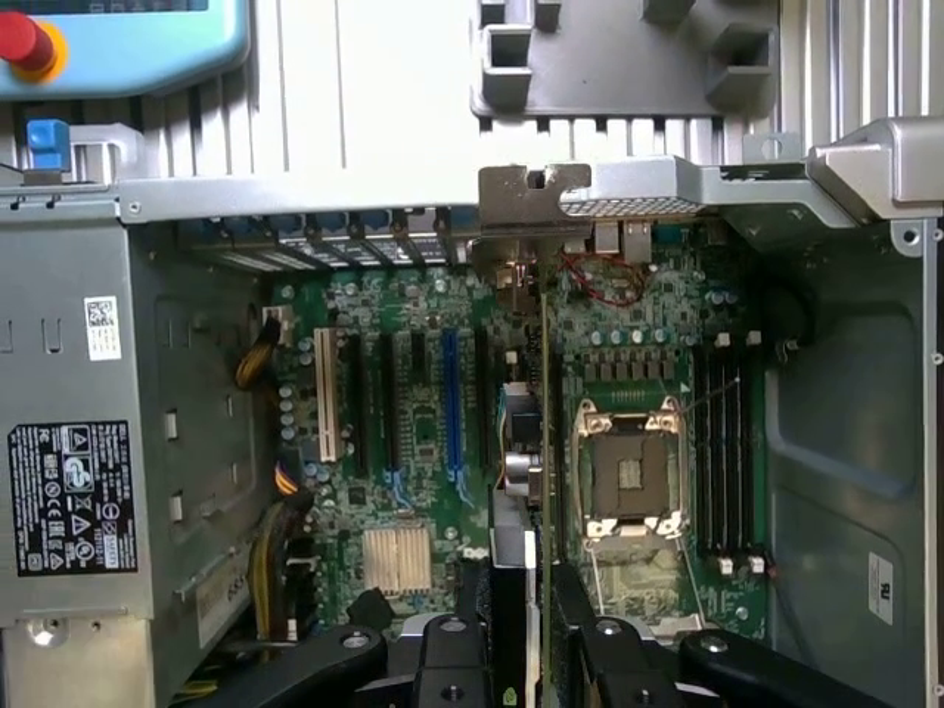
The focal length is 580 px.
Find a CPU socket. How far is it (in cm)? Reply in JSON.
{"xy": [627, 456], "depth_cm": 38.4}
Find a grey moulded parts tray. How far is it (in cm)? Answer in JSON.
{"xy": [552, 58], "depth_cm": 39.0}
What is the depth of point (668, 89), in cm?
39.0
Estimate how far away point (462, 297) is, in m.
0.381
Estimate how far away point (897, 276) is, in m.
0.251
